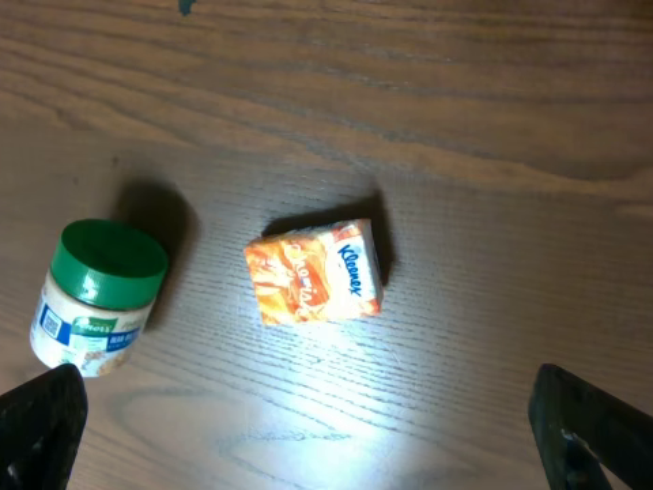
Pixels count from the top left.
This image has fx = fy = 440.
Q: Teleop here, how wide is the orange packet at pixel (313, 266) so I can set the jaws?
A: Looks like 5.1 cm.
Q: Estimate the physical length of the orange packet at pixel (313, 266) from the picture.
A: close to 7.3 cm
